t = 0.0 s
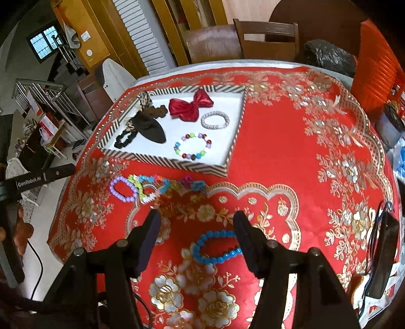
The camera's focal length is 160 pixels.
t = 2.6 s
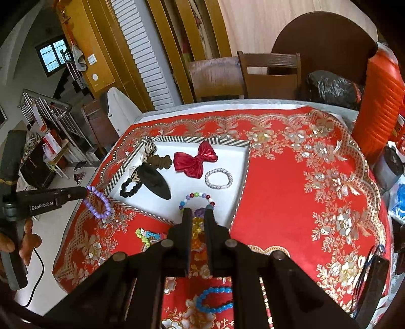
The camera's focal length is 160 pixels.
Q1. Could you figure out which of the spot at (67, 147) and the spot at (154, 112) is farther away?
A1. the spot at (67, 147)

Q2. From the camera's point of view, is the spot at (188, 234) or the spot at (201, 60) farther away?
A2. the spot at (201, 60)

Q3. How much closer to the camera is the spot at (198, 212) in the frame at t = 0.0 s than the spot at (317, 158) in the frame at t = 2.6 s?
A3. 7 cm

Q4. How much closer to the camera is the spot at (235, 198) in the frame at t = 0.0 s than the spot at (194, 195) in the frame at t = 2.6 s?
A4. 10 cm

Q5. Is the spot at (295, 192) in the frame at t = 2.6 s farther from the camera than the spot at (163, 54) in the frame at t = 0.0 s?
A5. no

